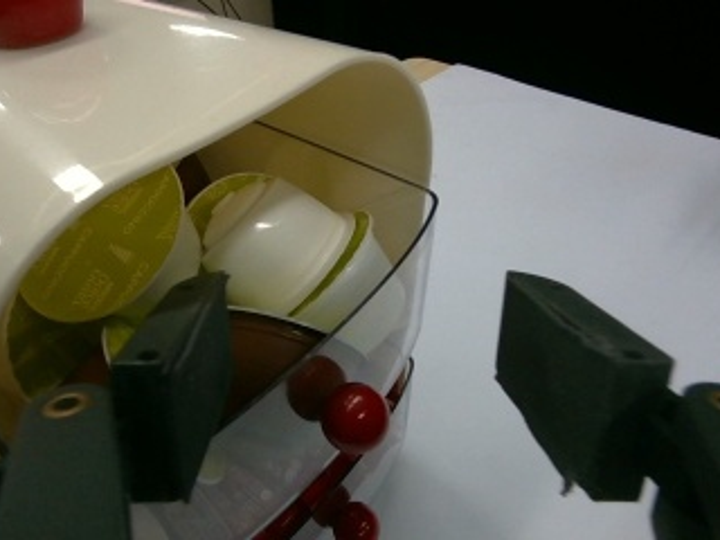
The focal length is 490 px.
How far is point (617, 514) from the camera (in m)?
0.228
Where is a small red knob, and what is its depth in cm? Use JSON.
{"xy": [354, 516], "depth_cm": 17.5}
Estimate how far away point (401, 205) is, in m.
0.155
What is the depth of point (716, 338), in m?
0.295
